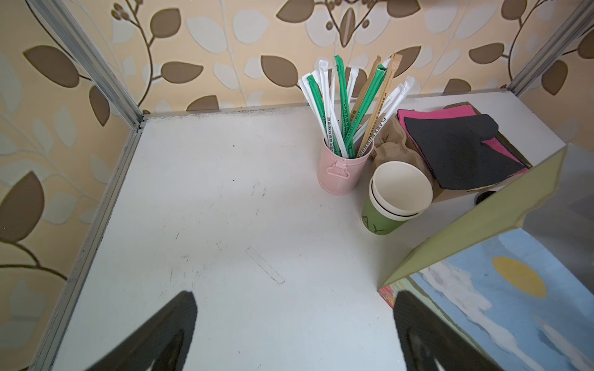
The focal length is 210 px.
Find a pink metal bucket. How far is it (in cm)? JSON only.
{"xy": [340, 173], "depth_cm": 39.5}
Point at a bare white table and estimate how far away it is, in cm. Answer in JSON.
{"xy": [225, 209], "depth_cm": 43.5}
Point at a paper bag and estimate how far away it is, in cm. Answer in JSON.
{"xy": [482, 289], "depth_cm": 17.7}
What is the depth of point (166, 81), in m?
0.55
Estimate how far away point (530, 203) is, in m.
0.15
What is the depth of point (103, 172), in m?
0.51
